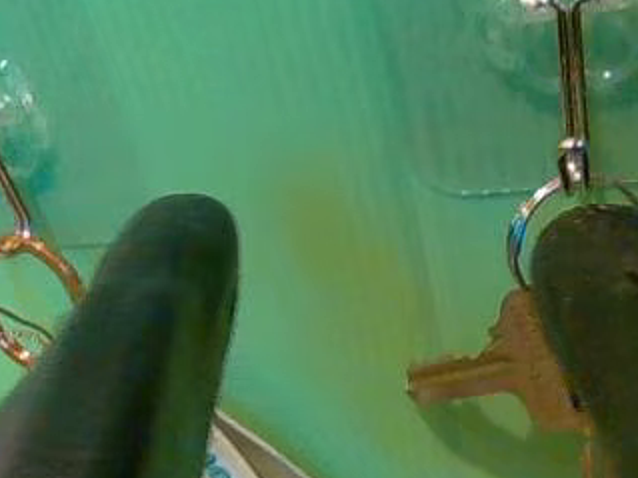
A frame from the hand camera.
Looking at this photo, what's the depth of the spot at (159, 95), in mm?
Answer: 132 mm.
So how far away from us is the brass key in this picture, in mm? Write "None" for anything that's not in the picture.
Answer: 134 mm.
